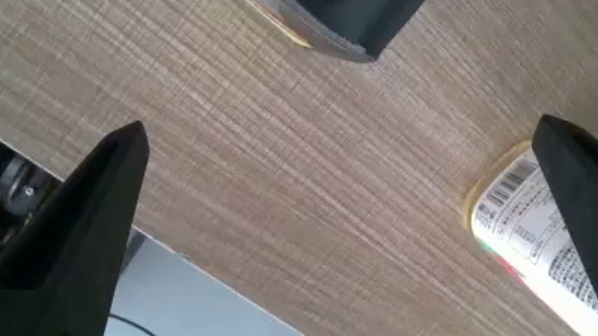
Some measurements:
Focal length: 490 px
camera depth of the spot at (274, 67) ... 22.0 cm
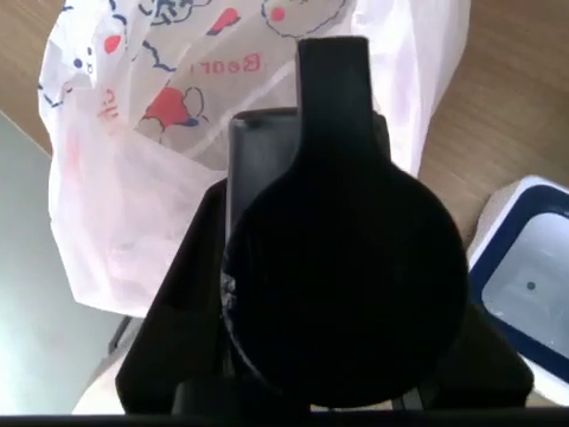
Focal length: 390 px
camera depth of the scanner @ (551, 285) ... 22.2 cm
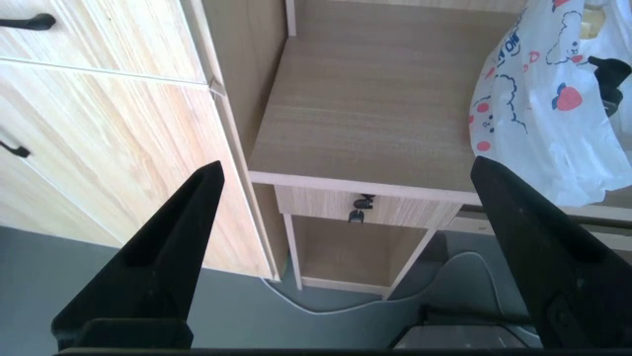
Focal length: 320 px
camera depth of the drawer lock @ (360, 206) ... 49.4 cm
